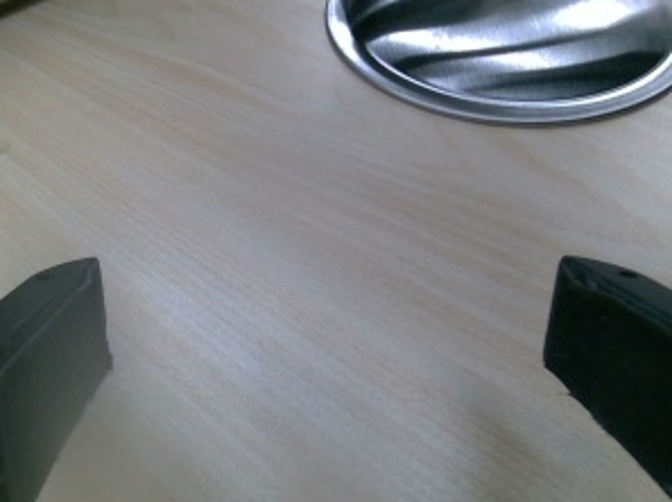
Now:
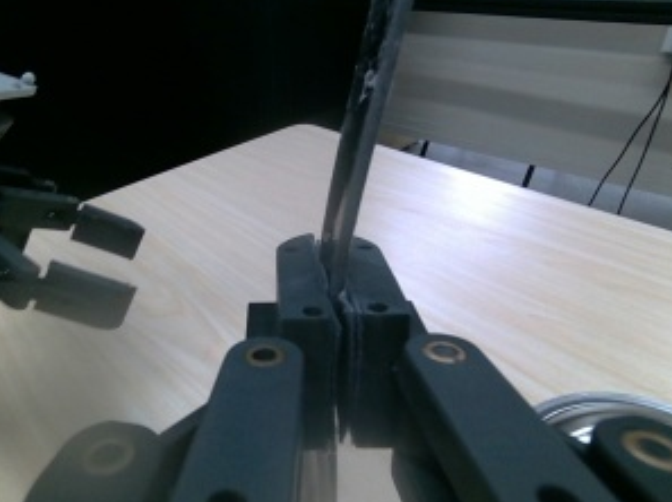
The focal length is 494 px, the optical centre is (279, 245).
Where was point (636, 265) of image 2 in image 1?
out of view
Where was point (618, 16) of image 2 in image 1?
out of view
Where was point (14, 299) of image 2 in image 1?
moved
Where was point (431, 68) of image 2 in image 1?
out of view
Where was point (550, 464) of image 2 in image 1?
on the gripper
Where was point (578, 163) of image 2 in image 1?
out of view
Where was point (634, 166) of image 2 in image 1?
out of view
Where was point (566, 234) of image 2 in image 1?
out of view
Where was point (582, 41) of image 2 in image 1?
out of view
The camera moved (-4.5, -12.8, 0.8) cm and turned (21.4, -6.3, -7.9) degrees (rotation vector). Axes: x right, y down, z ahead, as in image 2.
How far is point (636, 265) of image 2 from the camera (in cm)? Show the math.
Same point in image 1: out of view, so can't triangulate
Depth by eye ≈ 36.9 cm
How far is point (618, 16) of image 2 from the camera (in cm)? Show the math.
Same point in image 1: out of view, so can't triangulate
Depth by eye ≈ 107.4 cm
